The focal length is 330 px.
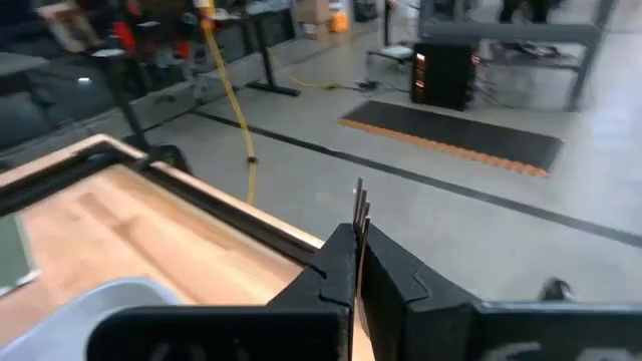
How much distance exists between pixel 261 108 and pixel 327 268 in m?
2.992

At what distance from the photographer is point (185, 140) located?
255.2 cm

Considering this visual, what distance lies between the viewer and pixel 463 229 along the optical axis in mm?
1512

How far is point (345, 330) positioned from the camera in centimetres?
3.6

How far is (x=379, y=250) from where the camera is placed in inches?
3.28

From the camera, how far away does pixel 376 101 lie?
9.152ft

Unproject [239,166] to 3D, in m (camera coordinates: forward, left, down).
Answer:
(2.149, 0.578, -0.091)

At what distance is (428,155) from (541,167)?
61.1 centimetres

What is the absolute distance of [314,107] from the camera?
2.810 metres

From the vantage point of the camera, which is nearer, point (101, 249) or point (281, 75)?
point (101, 249)

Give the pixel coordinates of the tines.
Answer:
[358, 199]

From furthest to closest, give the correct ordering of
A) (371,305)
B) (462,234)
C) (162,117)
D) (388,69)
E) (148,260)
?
(388,69) > (162,117) > (462,234) > (148,260) > (371,305)

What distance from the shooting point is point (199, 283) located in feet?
1.170

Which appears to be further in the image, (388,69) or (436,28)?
(388,69)

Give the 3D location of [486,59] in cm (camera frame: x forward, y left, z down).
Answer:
(286.4, -140.4, -107.1)

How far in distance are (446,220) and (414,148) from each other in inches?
26.45

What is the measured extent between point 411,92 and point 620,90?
5.068 ft

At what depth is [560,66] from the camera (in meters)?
2.623
